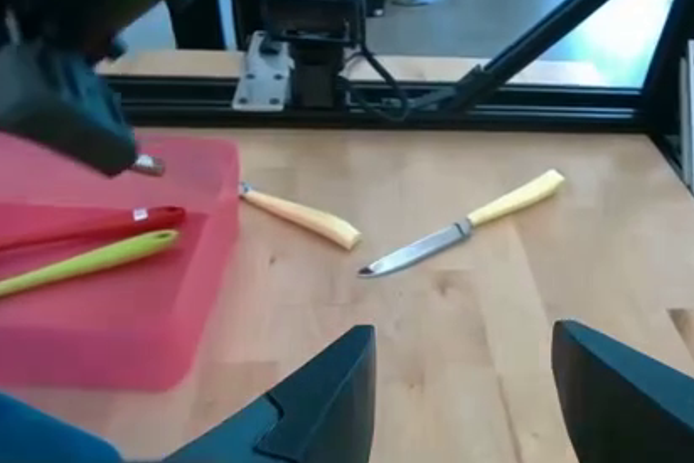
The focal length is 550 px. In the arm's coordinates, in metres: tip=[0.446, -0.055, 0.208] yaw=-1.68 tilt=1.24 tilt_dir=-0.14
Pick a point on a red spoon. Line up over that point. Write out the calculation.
Red spoon: pixel (17, 244)
Where the gripper would land: below the image
Gap right in the image ~ -0.283 m
Gap up in the image ~ 0.235 m
Image right, in the arm's axes = (cos(yaw), sin(yaw)) = (cos(-1.68), sin(-1.68)) = (-0.109, -0.994)
Image up, in the arm's axes = (-sin(yaw), cos(yaw)) = (0.994, -0.109)
Move = gap right * image right + gap up * image up = -0.283 * (-0.109, -0.994) + 0.235 * (0.994, -0.109) = (0.264, 0.256) m
New position = tip + move = (0.446, -0.055) + (0.264, 0.256) = (0.710, 0.201) m
Distance to move = sqrt(0.264**2 + 0.256**2) = 0.368 m
Lined up to begin with (within 0.02 m)? 0.368 >= 0.02, so no
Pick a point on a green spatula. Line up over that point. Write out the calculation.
Green spatula: pixel (34, 278)
Where the gripper would land: below the image
Gap right in the image ~ -0.253 m
Gap up in the image ~ 0.202 m
Image right, in the arm's axes = (cos(yaw), sin(yaw)) = (cos(-1.68), sin(-1.68)) = (-0.109, -0.994)
Image up, in the arm's axes = (-sin(yaw), cos(yaw)) = (0.994, -0.109)
Move = gap right * image right + gap up * image up = -0.253 * (-0.109, -0.994) + 0.202 * (0.994, -0.109) = (0.228, 0.229) m
New position = tip + move = (0.446, -0.055) + (0.228, 0.229) = (0.674, 0.174) m
Distance to move = sqrt(0.228**2 + 0.229**2) = 0.323 m
Lined up to begin with (within 0.02 m)? 0.323 >= 0.02, so no
